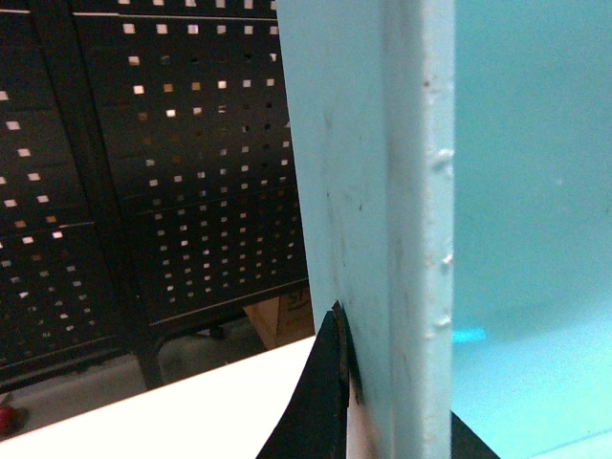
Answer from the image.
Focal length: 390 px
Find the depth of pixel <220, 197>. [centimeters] Around 66.3 centimeters
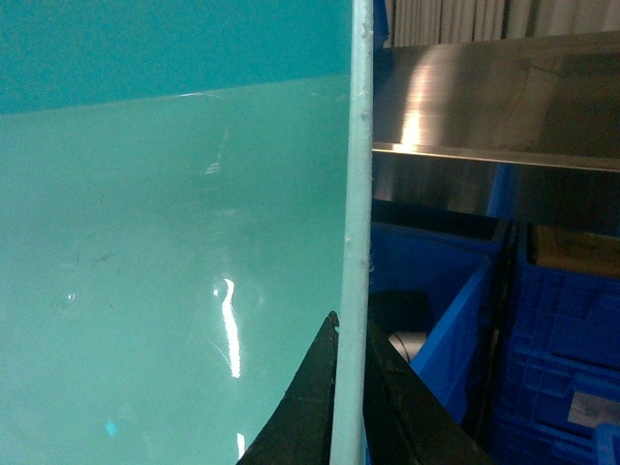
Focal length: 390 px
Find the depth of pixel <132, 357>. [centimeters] Around 16.8 centimeters
